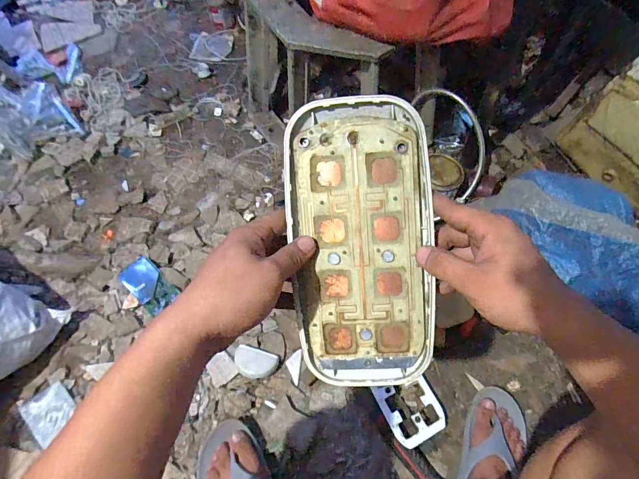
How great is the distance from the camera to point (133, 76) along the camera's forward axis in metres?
1.143

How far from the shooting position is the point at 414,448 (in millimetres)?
636

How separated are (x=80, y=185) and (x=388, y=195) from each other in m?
0.926

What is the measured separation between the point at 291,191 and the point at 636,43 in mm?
1202

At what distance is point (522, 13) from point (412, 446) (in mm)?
1017

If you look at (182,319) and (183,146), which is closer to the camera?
(182,319)

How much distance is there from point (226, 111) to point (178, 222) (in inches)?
13.98

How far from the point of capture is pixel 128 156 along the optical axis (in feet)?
3.297

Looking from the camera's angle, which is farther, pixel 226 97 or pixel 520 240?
pixel 226 97

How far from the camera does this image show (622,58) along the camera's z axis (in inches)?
37.22

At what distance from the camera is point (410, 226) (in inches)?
11.91

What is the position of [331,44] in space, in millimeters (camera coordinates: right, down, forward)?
(24, -351, 666)

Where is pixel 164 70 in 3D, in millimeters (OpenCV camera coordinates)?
(-447, -496, 1140)

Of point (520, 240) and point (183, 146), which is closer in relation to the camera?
point (520, 240)

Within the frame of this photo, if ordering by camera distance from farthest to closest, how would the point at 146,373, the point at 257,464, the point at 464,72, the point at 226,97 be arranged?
the point at 226,97
the point at 464,72
the point at 257,464
the point at 146,373

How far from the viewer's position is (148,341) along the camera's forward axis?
23.4cm

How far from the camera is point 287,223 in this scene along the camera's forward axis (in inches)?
12.51

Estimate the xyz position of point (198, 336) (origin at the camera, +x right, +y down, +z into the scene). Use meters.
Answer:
(-0.075, 0.062, 0.244)

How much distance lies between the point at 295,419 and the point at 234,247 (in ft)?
1.723

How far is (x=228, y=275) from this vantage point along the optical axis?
0.257 meters

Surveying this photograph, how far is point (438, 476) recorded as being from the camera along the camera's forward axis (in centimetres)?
62.9

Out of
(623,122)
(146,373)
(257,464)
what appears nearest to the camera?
(146,373)

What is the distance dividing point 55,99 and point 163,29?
0.377m
